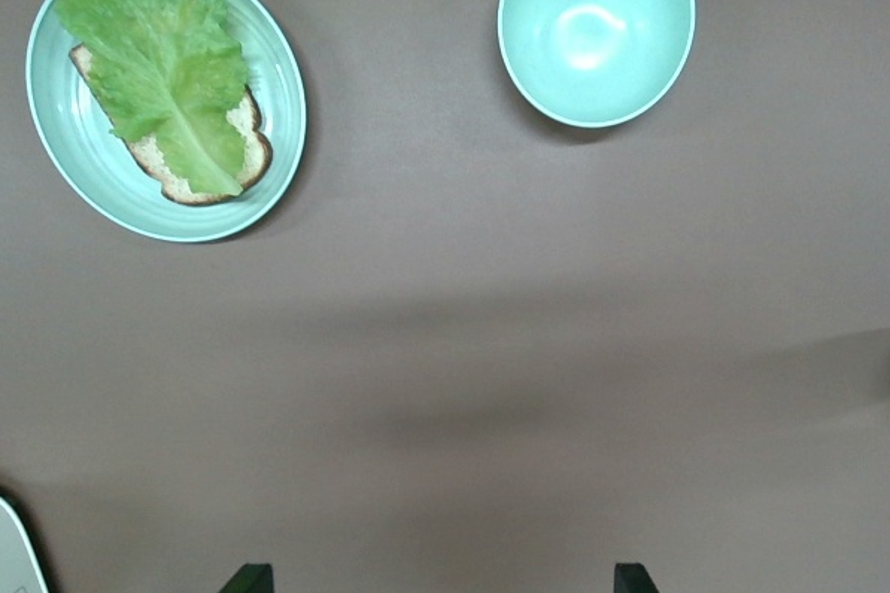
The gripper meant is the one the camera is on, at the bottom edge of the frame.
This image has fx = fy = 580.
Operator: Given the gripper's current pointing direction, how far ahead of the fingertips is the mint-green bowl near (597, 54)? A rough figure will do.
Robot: around 29cm
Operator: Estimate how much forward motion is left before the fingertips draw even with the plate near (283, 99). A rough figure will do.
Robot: around 29cm
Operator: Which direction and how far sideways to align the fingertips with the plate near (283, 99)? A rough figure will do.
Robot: left by 14cm
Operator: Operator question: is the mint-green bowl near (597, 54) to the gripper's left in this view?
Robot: no
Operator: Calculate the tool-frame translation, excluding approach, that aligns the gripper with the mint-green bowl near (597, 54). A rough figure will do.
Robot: right by 10cm, up by 27cm
